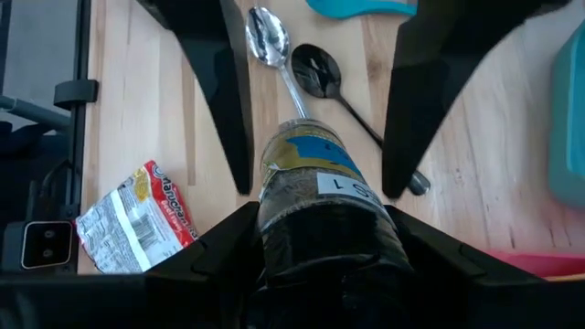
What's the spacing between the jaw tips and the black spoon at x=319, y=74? 18.7 cm.
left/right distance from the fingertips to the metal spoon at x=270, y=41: 3.3 cm left.
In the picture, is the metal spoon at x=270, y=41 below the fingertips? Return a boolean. False.
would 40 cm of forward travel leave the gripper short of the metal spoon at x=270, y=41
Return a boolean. False
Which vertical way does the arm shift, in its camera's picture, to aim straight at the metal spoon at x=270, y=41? Up.
